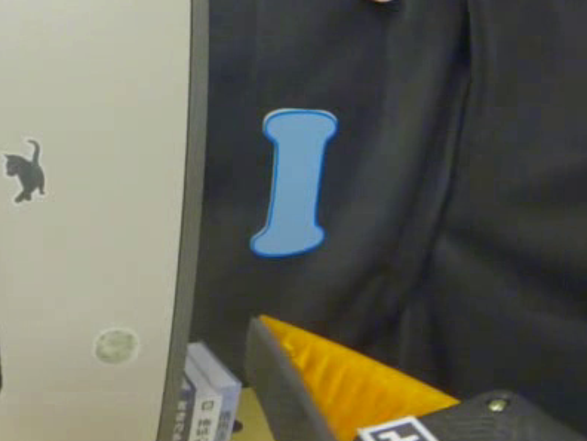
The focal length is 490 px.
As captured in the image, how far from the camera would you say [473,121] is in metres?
1.025

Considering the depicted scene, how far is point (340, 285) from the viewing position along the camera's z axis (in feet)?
3.275

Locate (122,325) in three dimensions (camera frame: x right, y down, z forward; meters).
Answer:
(-0.145, 0.112, 0.403)

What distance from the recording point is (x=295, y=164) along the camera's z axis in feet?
2.885

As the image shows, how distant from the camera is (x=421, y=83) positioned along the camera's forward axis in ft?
3.174

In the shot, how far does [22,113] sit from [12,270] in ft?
0.498

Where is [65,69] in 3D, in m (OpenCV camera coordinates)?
(-0.181, -0.138, 0.333)

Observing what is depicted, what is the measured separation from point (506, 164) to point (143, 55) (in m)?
0.850

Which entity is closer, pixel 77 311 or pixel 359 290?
pixel 77 311

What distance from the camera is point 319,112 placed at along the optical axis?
0.878 metres

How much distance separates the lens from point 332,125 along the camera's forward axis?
900 mm

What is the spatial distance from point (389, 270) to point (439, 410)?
3.269 ft

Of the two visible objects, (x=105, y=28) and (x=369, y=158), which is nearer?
(x=105, y=28)

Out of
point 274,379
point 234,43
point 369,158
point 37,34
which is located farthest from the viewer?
point 369,158

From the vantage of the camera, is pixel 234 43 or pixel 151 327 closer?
pixel 151 327

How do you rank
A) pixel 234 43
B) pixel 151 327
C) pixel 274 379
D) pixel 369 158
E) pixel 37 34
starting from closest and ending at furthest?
pixel 274 379 < pixel 37 34 < pixel 151 327 < pixel 234 43 < pixel 369 158

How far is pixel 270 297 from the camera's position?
0.951 metres

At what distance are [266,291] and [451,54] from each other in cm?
69.7

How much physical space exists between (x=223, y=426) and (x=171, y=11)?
0.552 meters

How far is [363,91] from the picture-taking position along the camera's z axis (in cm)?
92.3

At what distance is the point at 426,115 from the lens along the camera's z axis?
0.981m

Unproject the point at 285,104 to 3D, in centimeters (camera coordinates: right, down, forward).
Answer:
(-0.9, -23.3, 84.0)

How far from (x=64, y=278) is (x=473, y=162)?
0.917m
